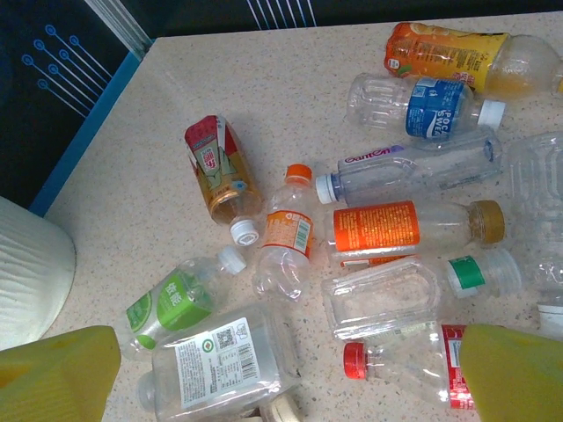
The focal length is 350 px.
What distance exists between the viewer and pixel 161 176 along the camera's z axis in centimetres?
54.0

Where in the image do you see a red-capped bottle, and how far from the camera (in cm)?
[400, 360], 30.4 cm

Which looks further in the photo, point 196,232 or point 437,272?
point 196,232

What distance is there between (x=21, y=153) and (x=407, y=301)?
699 mm

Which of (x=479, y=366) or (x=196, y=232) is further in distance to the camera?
(x=196, y=232)

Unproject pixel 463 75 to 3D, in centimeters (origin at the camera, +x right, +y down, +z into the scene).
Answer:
(19.8, -15.3, 37.5)

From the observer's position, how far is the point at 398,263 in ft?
1.01

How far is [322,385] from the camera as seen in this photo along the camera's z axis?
0.33 m

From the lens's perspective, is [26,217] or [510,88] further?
[26,217]

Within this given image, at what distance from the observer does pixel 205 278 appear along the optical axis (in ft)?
1.27

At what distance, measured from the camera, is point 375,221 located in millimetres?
319

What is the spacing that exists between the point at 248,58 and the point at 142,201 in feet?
0.99

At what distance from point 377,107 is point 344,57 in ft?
0.54

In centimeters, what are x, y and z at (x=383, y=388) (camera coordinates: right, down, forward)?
(9.1, 15.8, 31.1)

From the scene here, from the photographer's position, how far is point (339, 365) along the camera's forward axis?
1.093 ft

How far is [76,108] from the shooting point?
0.70 meters

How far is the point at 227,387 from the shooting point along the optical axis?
310 mm

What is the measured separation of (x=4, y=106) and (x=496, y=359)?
77.0cm
